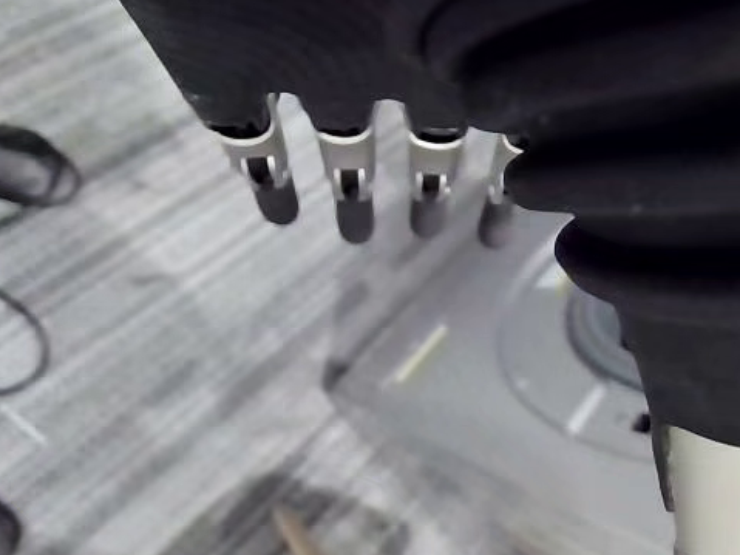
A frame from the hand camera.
Input: How much extra distance from the camera does the spot at (162,463) have compared with the spot at (561,439) (centimetres)?
Output: 22.5 centimeters
Input: closer one? the spot at (161,442) / the spot at (417,226)
Output: The spot at (417,226)
Input: distance camera the spot at (328,447)
In centimetres, please.
Output: 65.7 centimeters
Input: Guess how far the spot at (79,90) is from the lens. In centimetres, please.
Output: 53.1 centimeters
Input: How far is the spot at (351,229) located from the spot at (79,90) (centimetres)?
Output: 49.2 centimeters
Input: How far is the spot at (561,439) from the spot at (161,442) (centimetres)?
Output: 45.8 centimeters
Input: How far does the spot at (417,226) sit from the spot at (328,447) (centimetres)?
Output: 55.5 centimeters
